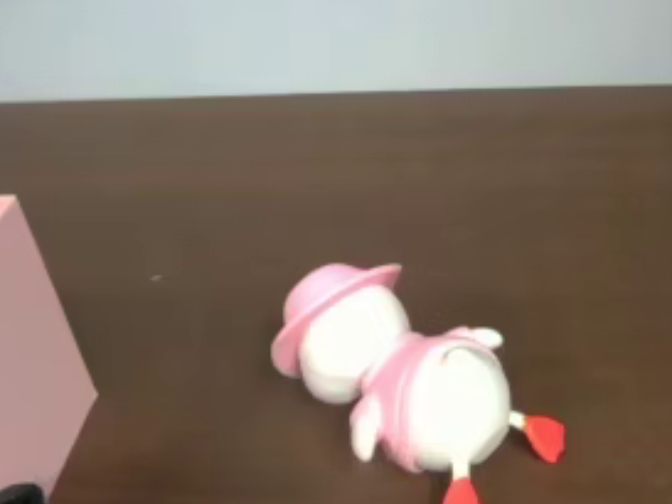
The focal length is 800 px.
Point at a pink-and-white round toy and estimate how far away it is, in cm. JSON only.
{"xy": [429, 384], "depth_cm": 29.0}
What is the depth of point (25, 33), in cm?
61.3
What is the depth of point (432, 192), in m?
0.492
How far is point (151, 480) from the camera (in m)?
0.317
